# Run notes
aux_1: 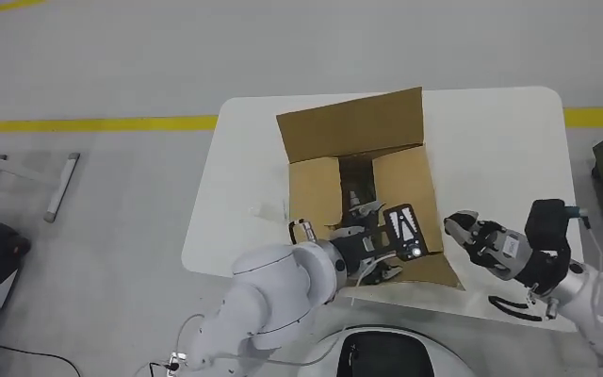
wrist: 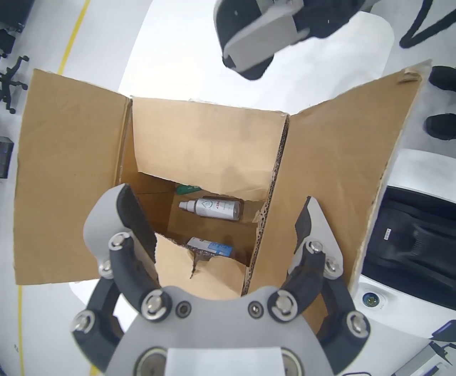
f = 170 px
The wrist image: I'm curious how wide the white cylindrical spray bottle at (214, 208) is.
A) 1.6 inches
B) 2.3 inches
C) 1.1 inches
A) 1.6 inches
